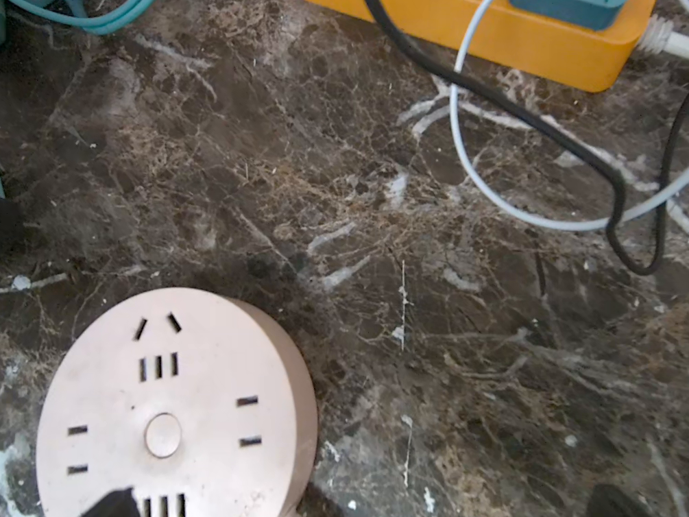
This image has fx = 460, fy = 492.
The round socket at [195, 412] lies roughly 0.092 m from the fingertips.
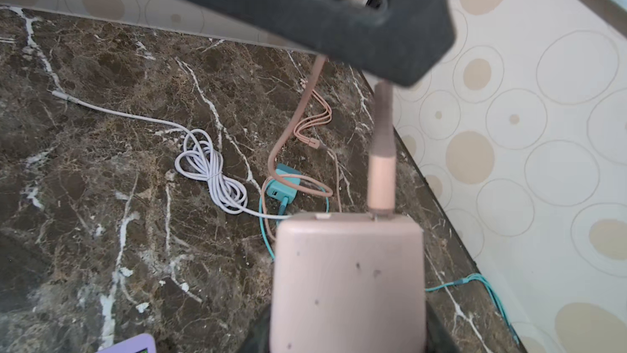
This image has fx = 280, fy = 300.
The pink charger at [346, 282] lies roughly 0.030 m from the fingertips.
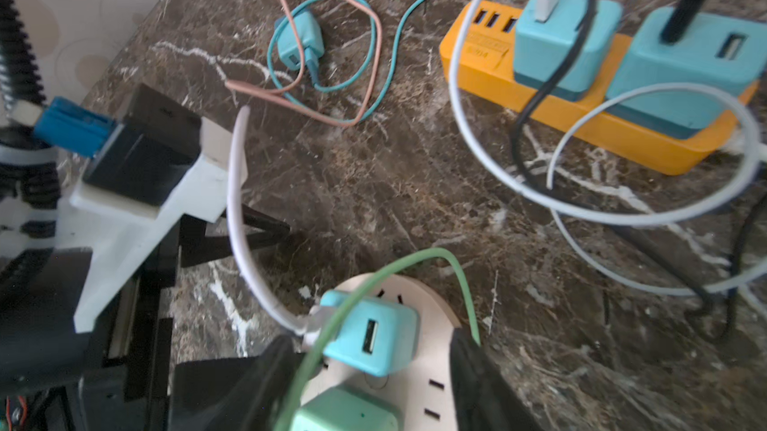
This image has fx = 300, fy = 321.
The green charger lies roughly 0.066 m from the fingertips.
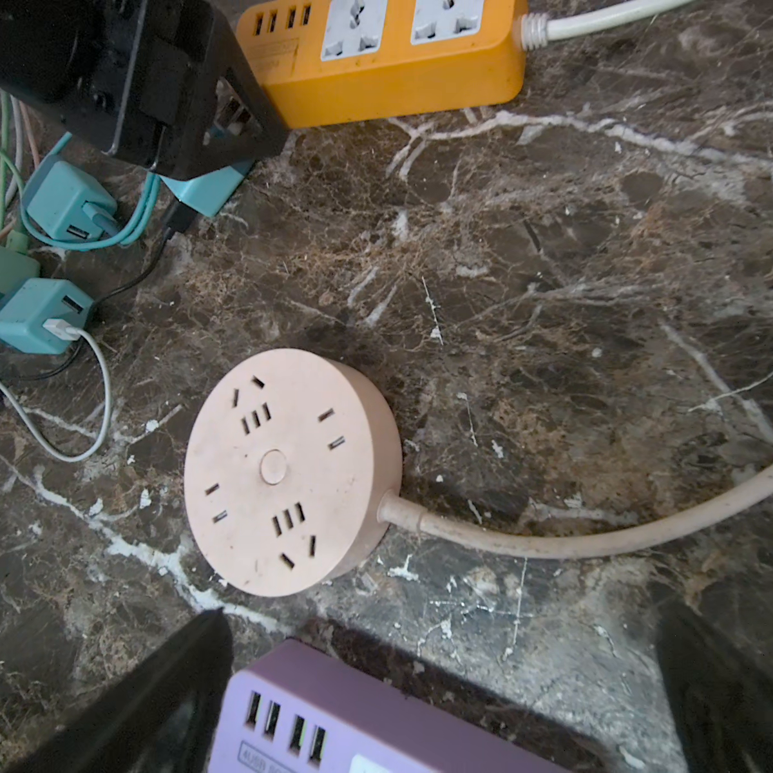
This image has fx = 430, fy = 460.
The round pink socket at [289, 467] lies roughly 0.115 m from the fingertips.
